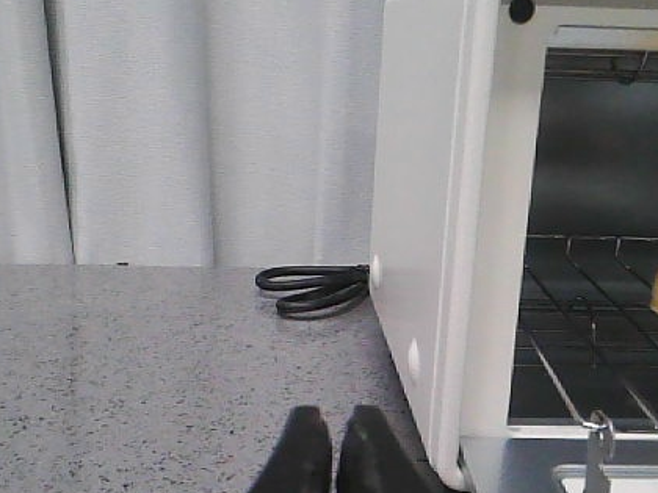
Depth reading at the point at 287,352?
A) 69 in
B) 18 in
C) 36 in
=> B
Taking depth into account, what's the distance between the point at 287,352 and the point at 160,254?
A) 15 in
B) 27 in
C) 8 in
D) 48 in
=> C
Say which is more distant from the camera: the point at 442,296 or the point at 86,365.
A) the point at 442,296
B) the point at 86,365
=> B
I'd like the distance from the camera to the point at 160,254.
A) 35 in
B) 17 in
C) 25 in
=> C
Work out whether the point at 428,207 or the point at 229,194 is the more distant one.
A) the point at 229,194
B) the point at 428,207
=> A
